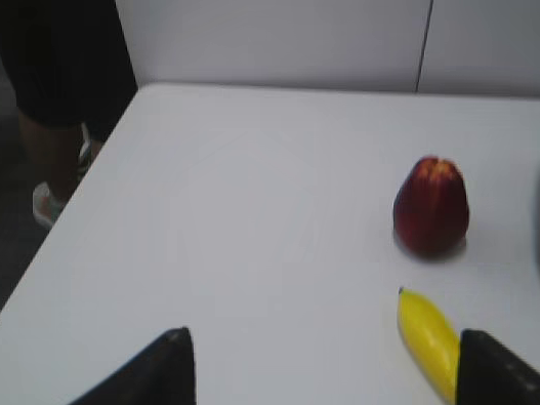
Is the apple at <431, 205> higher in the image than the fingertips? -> yes
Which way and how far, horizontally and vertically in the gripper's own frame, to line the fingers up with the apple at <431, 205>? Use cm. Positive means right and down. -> (9.8, 6.3)
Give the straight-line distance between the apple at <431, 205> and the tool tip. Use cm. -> 34.0
